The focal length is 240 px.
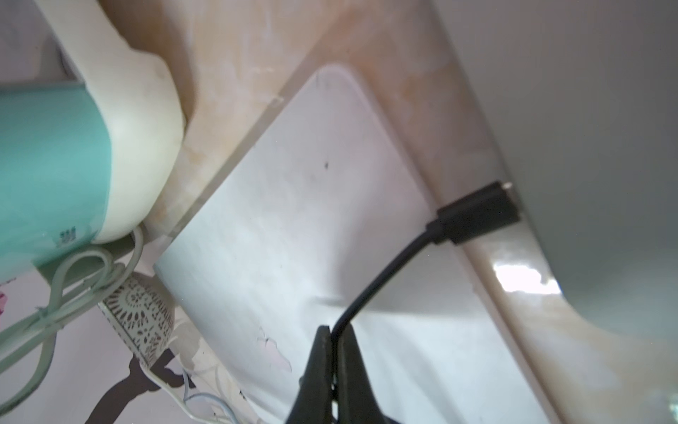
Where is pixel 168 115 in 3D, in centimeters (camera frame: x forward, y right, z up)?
(10.6, -7.3, 3.7)

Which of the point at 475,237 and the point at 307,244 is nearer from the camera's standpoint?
the point at 475,237

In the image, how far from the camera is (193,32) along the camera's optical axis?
100mm

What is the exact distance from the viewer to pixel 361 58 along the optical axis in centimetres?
6.8

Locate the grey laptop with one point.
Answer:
(605, 128)

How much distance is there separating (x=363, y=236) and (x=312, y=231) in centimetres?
2.4

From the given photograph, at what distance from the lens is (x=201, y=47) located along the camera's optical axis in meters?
0.100

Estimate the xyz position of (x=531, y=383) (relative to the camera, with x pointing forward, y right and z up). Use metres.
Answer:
(0.081, 0.068, -0.057)

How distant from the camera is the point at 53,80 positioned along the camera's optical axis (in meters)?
0.089

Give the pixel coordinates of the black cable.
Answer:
(381,279)

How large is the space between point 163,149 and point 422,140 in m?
0.117

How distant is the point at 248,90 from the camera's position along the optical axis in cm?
9.6

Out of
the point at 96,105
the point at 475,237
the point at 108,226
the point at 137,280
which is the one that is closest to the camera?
the point at 475,237

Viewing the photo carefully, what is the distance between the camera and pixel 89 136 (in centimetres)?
9.3

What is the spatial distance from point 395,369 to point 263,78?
130mm

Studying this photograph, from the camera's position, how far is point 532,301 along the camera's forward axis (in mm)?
72

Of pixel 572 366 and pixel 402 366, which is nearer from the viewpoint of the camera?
pixel 572 366

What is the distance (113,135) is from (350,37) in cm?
10.2

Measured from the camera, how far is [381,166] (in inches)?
2.82
